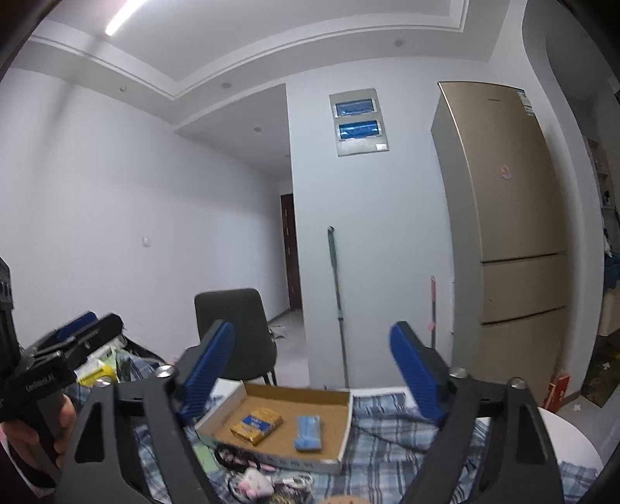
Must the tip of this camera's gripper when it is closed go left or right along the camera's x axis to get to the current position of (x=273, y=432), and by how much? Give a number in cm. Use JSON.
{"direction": "left", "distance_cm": 6.4}

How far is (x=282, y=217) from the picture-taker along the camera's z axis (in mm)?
4520

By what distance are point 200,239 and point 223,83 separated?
5.253 ft

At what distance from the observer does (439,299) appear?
1.257 metres

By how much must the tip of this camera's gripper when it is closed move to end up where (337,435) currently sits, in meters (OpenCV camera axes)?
(0.049, 0.266, 0.195)

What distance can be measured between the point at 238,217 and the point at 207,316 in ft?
7.389

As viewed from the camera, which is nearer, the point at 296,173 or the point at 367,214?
the point at 367,214

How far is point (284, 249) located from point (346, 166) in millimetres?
3195

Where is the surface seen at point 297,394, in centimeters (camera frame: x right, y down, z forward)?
(-2.4, 27.7, 43.2)

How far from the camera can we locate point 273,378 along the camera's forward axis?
65.73 inches

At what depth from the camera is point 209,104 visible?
5.675ft

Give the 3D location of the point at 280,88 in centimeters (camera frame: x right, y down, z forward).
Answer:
(-23.1, -141.4, 159.5)

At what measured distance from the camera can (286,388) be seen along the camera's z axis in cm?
43.7

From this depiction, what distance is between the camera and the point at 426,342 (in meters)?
1.284

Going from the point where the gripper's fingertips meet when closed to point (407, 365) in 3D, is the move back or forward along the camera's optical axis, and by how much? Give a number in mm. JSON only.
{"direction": "back", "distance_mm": 30}

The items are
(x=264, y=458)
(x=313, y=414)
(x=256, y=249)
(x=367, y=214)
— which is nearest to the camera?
(x=264, y=458)

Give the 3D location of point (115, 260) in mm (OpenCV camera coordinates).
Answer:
(-1457, 10, 1363)

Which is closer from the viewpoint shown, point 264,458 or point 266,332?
point 264,458

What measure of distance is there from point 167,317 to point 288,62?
7.716ft

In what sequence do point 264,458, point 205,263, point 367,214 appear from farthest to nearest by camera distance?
point 205,263
point 367,214
point 264,458

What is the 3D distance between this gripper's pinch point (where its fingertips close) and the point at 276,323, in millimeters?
3718

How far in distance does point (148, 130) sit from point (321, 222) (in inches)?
72.20

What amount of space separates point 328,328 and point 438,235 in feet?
2.922

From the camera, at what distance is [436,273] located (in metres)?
1.262

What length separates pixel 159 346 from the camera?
66.42 inches

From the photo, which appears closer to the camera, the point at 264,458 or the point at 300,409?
the point at 264,458

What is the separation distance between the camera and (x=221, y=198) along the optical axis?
277.5 centimetres
